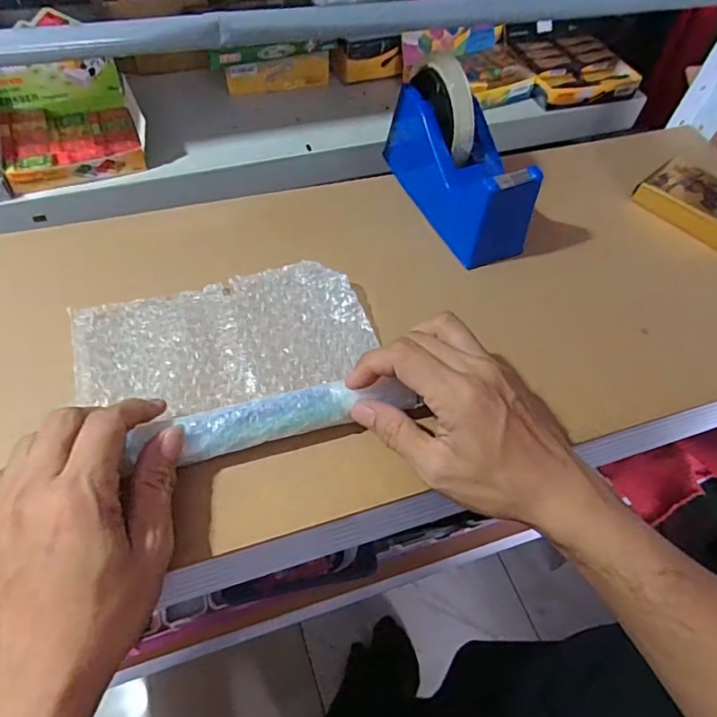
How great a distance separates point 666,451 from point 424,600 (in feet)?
1.90

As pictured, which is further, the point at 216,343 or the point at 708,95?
the point at 708,95

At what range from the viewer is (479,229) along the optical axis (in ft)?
1.36

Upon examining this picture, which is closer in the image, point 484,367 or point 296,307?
point 484,367

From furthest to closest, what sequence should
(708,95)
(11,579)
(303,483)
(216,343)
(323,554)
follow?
(708,95) → (323,554) → (216,343) → (303,483) → (11,579)

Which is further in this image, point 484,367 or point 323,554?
point 323,554

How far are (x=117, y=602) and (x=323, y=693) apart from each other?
794 mm

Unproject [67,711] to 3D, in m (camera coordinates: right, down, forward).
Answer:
(-0.127, 0.154, 0.236)

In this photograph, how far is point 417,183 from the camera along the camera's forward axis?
1.522 feet

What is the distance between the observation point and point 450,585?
3.298ft

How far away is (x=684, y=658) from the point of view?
0.28 m

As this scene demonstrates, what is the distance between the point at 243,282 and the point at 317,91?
376 mm

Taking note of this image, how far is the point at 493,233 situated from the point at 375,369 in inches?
7.04

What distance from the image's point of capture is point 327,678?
916 mm

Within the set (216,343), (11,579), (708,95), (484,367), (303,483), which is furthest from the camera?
(708,95)

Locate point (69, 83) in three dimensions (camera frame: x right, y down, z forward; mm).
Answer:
(-294, -280, 548)

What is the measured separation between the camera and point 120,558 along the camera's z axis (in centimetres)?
25.8

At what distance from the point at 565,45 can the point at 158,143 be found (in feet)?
1.81

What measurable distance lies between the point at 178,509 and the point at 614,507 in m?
0.25

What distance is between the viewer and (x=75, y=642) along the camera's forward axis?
241 mm

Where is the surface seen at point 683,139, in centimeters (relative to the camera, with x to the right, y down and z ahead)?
(34.0, -22.9, 56.3)

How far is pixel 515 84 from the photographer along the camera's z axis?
2.178ft

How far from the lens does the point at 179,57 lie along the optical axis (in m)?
0.67
